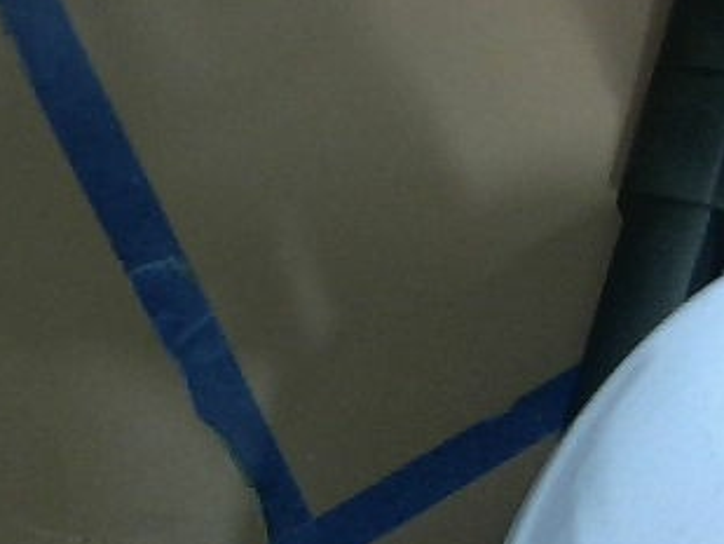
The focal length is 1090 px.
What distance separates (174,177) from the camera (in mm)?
176

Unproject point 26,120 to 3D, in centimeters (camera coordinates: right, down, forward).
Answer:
(-5.2, -2.3, 16.7)

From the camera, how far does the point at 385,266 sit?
19.1 cm

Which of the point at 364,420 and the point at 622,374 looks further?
the point at 364,420

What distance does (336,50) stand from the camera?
7.21 inches

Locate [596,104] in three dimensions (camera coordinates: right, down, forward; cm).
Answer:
(4.3, -3.1, 20.2)

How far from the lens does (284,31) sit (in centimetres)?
17.9

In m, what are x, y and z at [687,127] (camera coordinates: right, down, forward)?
(0.057, -0.025, 0.194)

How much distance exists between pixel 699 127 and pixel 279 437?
9.1 centimetres

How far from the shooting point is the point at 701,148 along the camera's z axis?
19.2cm

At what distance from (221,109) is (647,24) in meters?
0.083

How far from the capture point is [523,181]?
19.9 centimetres

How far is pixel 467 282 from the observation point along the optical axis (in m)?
0.197

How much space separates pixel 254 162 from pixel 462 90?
4.0 cm

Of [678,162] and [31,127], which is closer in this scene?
[31,127]

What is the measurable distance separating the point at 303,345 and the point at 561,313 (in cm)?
5.1

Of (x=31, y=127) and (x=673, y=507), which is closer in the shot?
(x=31, y=127)

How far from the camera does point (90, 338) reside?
0.572ft

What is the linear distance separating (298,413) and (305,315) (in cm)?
1.7

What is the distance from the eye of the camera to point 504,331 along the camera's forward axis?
201 millimetres
